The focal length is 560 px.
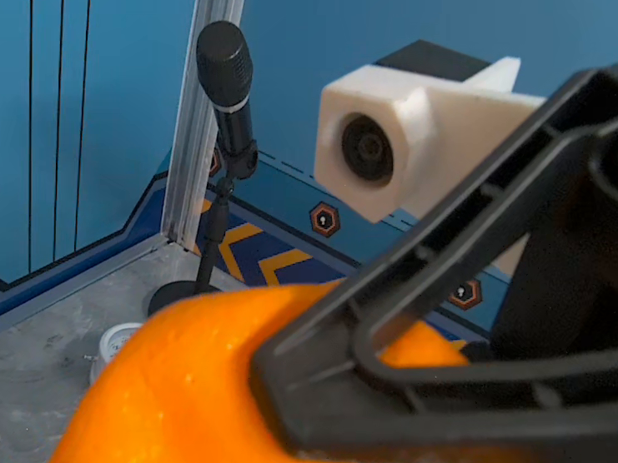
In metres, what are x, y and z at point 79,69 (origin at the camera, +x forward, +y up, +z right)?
(0.587, 0.159, -0.245)

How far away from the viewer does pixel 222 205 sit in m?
0.606

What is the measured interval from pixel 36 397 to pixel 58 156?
0.250 m

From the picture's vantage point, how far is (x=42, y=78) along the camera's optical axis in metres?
0.547

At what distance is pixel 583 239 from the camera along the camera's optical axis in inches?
4.22

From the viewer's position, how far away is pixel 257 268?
2.770ft

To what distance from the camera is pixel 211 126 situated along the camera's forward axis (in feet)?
2.605

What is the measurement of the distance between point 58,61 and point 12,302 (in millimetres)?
261

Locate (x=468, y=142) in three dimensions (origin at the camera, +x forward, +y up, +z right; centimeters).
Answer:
(15.6, 2.1, 4.0)

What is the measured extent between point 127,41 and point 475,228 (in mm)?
623

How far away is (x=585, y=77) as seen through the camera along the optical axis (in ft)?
0.373

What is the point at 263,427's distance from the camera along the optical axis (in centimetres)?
7.5

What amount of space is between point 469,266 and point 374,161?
7.8 centimetres

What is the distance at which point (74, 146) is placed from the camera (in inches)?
24.50

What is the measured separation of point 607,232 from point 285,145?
67.6 cm

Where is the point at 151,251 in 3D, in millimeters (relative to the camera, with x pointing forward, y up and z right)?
(800, -28, -234)

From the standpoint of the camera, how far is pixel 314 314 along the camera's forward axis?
8.4cm
